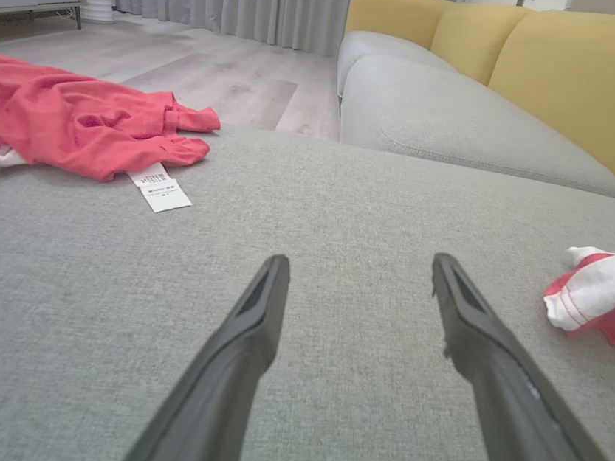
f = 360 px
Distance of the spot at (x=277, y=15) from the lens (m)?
3.408 m
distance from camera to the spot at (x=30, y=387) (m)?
0.162 m
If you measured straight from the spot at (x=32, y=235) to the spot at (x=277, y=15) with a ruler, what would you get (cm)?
375.4 cm
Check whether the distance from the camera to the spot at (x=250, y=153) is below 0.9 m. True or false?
True
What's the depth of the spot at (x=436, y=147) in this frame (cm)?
62.6 cm
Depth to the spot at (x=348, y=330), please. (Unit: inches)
7.7 in
